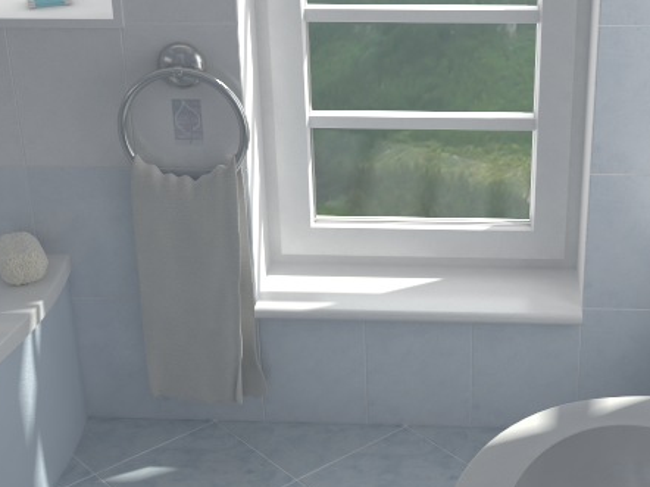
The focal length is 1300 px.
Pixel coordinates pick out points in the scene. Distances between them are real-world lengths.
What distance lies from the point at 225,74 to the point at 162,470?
93 centimetres

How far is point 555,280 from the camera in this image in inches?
123

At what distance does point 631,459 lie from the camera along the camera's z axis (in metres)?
1.65

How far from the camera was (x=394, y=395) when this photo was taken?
10.3 feet

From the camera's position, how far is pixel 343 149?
3103 mm

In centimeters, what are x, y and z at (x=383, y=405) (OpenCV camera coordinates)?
(14, 39, 316)

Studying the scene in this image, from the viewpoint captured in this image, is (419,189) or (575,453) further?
(419,189)

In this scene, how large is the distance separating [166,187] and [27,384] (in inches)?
20.5

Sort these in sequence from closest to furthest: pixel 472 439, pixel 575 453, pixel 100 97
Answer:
pixel 575 453 → pixel 100 97 → pixel 472 439

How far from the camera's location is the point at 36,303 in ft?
9.37

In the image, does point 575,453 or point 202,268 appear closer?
point 575,453

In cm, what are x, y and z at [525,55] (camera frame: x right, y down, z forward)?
(46, -43, 295)

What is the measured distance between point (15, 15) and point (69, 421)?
94cm

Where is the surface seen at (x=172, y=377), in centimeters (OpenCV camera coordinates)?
(-36, 32, 312)

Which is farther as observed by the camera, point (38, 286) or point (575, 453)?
point (38, 286)

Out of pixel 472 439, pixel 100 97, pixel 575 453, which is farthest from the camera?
pixel 472 439

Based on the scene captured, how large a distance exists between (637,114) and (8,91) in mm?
1374

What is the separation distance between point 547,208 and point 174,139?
0.89 meters

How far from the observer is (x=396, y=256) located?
10.5 feet

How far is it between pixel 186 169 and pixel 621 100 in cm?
97

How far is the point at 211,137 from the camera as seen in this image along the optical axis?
9.55ft

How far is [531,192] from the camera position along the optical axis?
309 cm

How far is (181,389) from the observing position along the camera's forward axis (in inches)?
123
